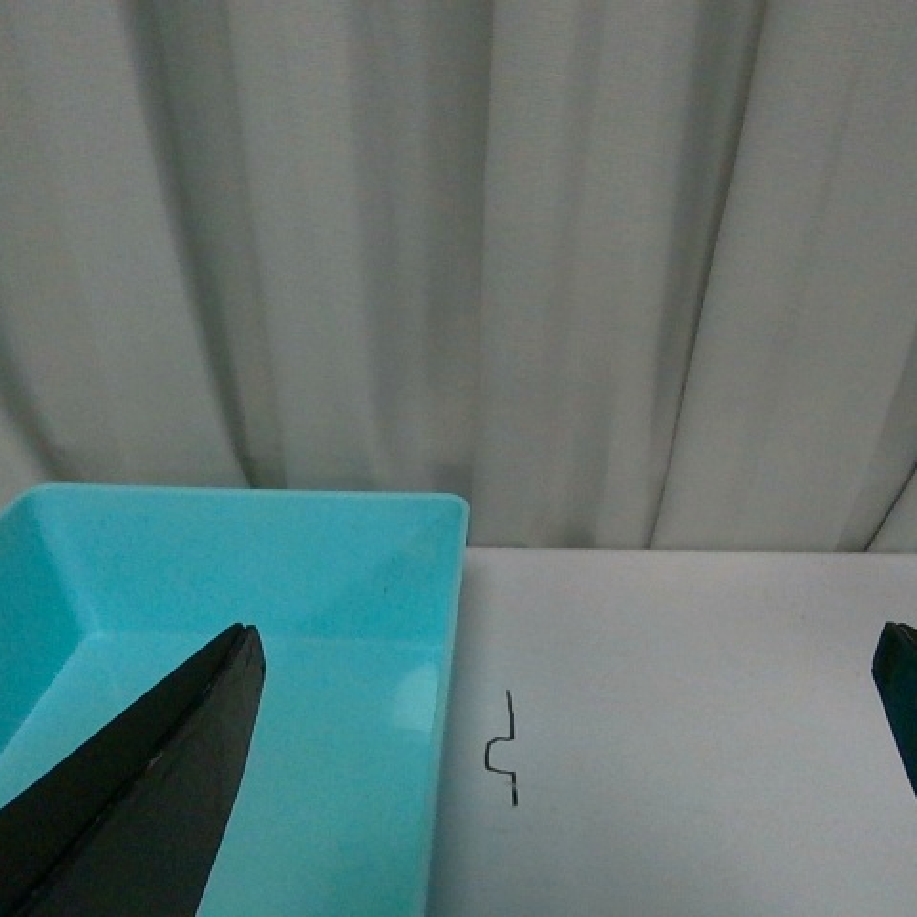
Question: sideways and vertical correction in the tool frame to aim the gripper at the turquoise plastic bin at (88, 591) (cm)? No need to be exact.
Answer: Left 24 centimeters and down 21 centimeters.

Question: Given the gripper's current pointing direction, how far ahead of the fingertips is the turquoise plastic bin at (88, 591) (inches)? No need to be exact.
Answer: Approx. 11 inches.

